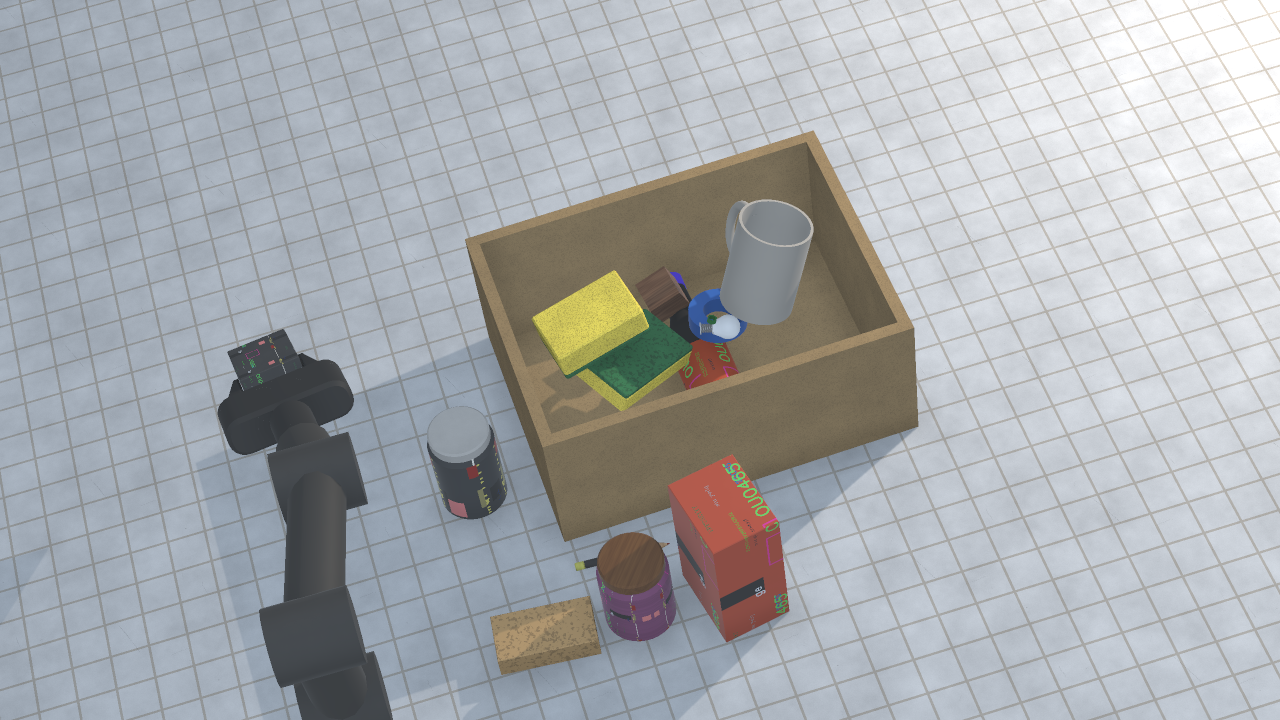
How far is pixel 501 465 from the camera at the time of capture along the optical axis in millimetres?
2783

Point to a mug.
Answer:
(764, 260)

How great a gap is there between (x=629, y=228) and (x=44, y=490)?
2.319ft

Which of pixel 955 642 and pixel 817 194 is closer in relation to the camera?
pixel 955 642

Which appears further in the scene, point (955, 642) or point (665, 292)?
point (665, 292)

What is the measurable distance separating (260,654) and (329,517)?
1.191ft

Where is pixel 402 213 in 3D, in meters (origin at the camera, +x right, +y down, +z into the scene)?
(-0.280, -0.173, 3.087)

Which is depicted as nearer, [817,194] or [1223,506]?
[1223,506]

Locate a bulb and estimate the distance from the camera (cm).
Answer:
[722, 327], 279.6 cm

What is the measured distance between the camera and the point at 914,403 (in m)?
2.781

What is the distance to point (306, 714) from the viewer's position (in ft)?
8.022

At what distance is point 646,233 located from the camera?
9.474 feet

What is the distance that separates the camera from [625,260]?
2.910 meters

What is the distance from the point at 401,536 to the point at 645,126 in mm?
631

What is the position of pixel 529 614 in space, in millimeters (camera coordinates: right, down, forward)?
(-113, 261, 2687)

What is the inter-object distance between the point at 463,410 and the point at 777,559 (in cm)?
37.9

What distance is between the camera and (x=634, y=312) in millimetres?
2737

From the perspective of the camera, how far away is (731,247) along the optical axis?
278.6 cm

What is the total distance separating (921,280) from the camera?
2.939 m
